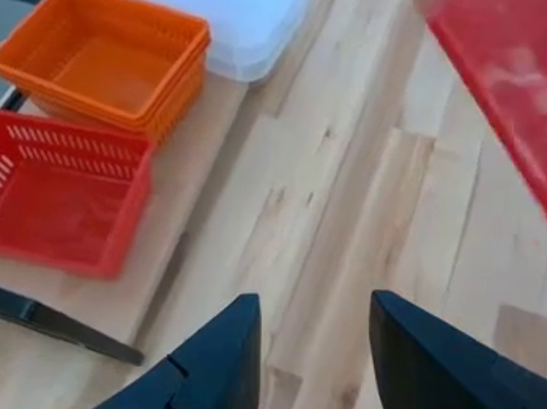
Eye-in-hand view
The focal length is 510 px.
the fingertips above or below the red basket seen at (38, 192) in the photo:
Below.
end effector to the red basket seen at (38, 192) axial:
34 centimetres.
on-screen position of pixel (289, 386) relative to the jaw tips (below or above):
Below.
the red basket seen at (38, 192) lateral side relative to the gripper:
Left.
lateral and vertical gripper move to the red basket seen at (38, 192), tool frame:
Left: 21 centimetres, down: 7 centimetres.
